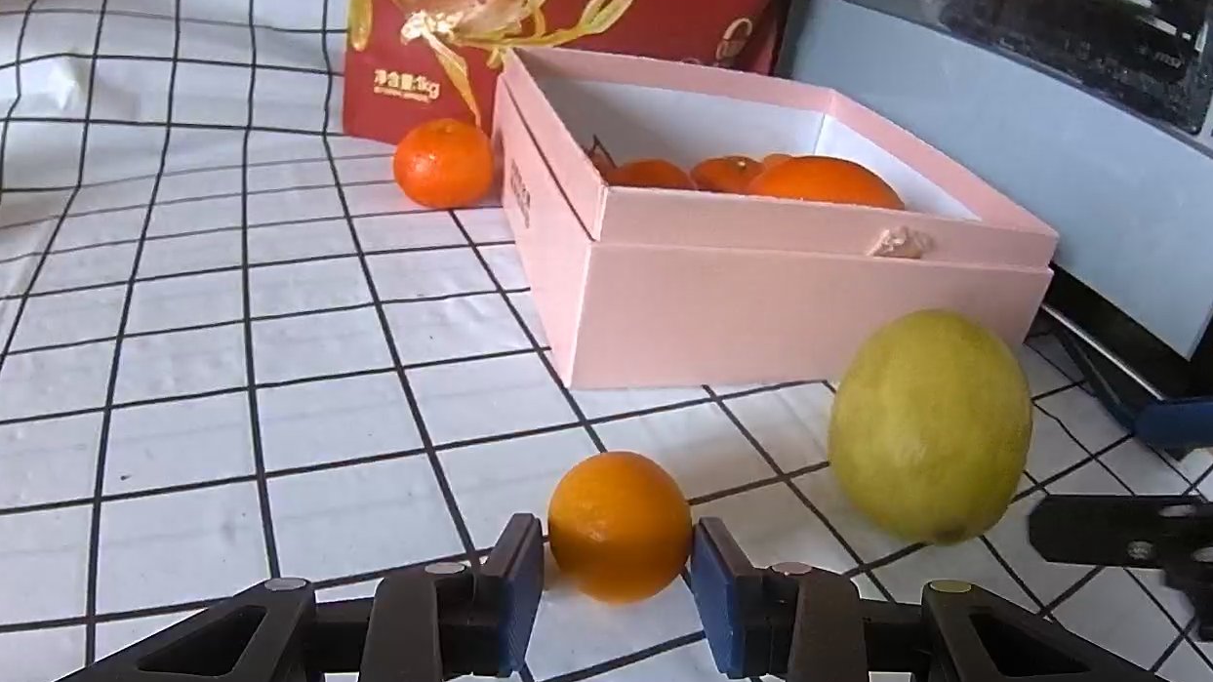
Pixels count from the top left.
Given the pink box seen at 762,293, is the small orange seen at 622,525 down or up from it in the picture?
down
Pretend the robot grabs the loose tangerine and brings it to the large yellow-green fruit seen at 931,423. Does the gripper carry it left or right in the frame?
right
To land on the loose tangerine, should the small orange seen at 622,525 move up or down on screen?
up
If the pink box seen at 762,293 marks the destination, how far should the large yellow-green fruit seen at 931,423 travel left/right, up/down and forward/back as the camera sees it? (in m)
0.033 left, 0.037 up, 0.055 forward
